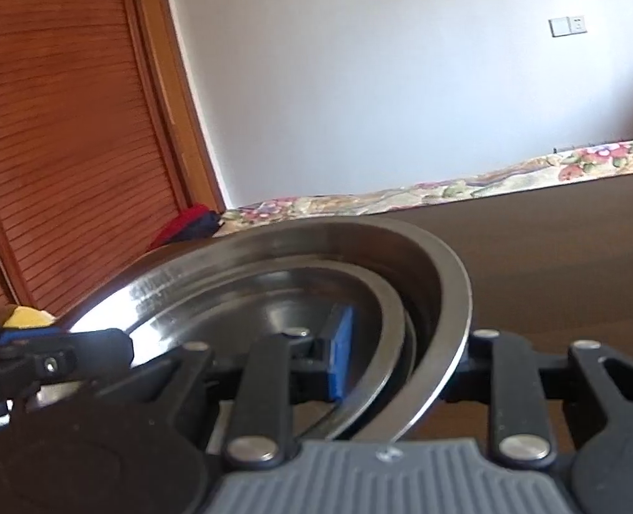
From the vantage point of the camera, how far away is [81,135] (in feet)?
3.67

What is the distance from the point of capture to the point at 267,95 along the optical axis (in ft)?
7.41

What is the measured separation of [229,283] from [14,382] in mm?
98

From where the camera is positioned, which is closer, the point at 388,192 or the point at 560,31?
the point at 388,192

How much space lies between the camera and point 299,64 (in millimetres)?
2126

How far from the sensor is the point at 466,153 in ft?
6.65

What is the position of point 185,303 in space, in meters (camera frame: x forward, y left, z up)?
(0.187, 0.055, -0.020)

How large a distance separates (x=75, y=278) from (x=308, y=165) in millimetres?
1486

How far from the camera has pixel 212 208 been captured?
2470mm

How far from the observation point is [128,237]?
4.150 feet

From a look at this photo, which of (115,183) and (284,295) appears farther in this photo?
(115,183)

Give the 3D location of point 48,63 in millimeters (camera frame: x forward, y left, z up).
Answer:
(1000, 738, 477)

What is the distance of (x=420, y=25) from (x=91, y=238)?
162.0cm

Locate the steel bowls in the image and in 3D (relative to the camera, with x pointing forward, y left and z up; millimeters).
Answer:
(264, 270), at (186, 21, -6)

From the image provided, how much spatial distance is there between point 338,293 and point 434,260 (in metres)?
0.04

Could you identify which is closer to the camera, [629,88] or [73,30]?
[73,30]

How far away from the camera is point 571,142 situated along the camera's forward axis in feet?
5.99

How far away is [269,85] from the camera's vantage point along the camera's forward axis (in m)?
2.23
